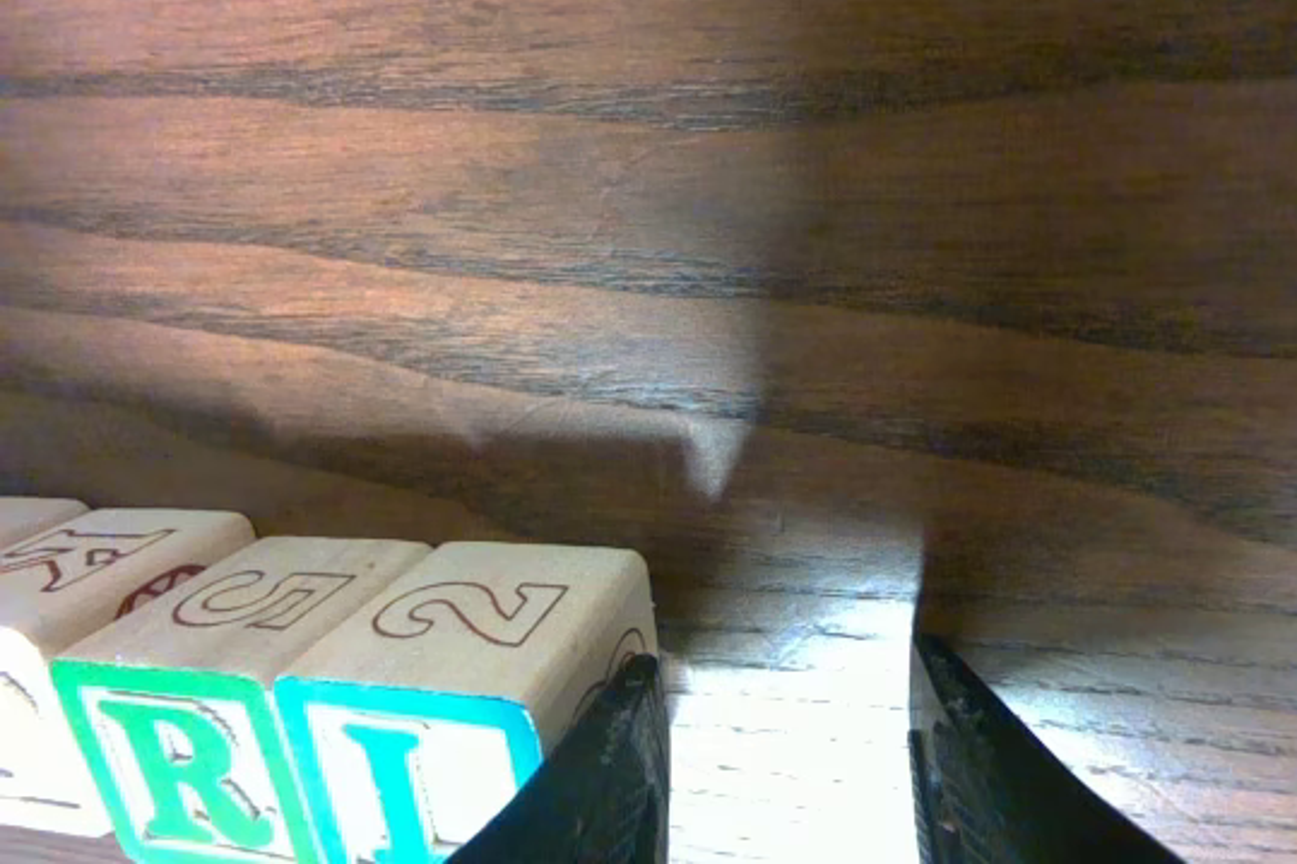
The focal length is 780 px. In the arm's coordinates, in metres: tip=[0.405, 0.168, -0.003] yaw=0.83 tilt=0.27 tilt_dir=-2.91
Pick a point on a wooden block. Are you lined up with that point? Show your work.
Wooden block: pixel (429, 699)
Going straight down, the gripper lands at: (773, 680)
Offset right in the picture ≈ -0.027 m
Offset up in the picture ≈ 0.013 m (measured parallel to the ground, though from here the point appears below the landing spot)
Picture right, in the arm's axes = (cos(yaw), sin(yaw)) = (cos(0.83), sin(0.83)) = (0.675, 0.738)
Picture up, in the arm's axes = (-sin(yaw), cos(yaw)) = (-0.738, 0.675)
Move = offset right · picture right + offset up · picture up = -0.027 · (0.675, 0.738) + 0.013 · (-0.738, 0.675) = (-0.028, -0.011) m
Target = tip + move = (0.405, 0.168) + (-0.028, -0.011) = (0.377, 0.157) m
Distance to move = √((-0.028)² + (-0.011)²) = 0.030 m
Lined up (within 0.02 m)? 0.030 ≥ 0.02, so no
